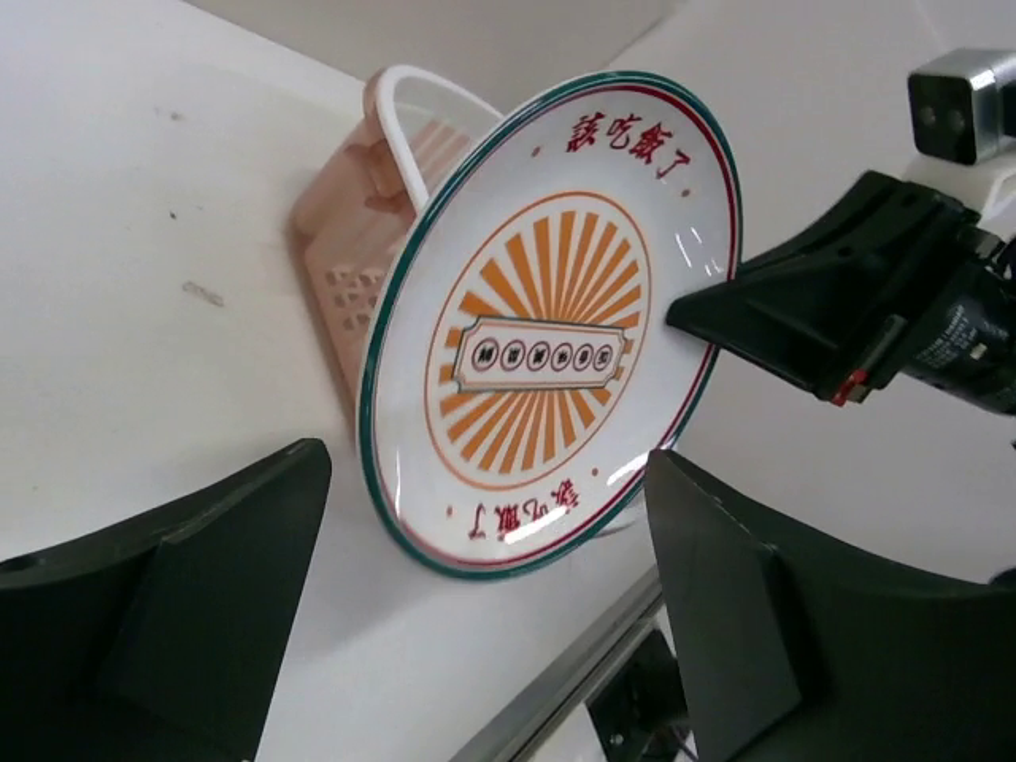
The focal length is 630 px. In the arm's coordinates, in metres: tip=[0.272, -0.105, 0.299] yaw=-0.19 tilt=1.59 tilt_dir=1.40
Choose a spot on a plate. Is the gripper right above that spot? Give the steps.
Plate: at (527, 373)
Where the gripper would land: (47, 681)
Offset right in the image ≈ 0.044 m
Offset up in the image ≈ 0.069 m
Image right, in the arm's axes = (cos(yaw), sin(yaw)) = (cos(-0.19), sin(-0.19)) = (0.982, -0.189)
Image up, in the arm's axes = (-sin(yaw), cos(yaw)) = (0.189, 0.982)
Move = offset right × image right + offset up × image up = 0.044 × (0.982, -0.189) + 0.069 × (0.189, 0.982) = (0.056, 0.059) m
New position = tip + move = (0.272, -0.105) + (0.056, 0.059) = (0.328, -0.046) m
Distance to move = √(0.056² + 0.059²) = 0.081 m
Lined up (within 0.02 m)? 0.081 ≥ 0.02, so no
